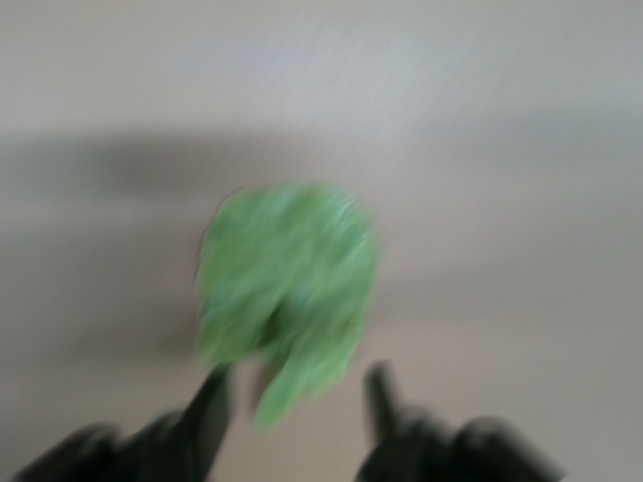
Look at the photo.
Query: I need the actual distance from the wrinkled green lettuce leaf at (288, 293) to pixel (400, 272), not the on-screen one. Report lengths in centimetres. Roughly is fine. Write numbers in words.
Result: seven centimetres
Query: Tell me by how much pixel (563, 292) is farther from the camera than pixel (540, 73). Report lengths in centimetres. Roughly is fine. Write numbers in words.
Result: four centimetres
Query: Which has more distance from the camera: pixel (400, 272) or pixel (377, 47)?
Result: pixel (400, 272)
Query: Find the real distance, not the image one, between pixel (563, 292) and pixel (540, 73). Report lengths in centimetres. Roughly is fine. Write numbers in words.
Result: thirteen centimetres
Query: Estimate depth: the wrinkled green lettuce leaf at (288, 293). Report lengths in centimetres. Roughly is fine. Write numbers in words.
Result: twenty centimetres
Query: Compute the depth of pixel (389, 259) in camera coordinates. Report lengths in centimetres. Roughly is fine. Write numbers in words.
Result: twenty-two centimetres
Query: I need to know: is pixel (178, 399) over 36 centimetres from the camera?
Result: no
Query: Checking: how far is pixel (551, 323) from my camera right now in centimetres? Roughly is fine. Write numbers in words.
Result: twenty-five centimetres
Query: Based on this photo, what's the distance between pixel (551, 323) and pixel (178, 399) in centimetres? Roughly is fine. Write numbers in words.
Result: twenty-four centimetres
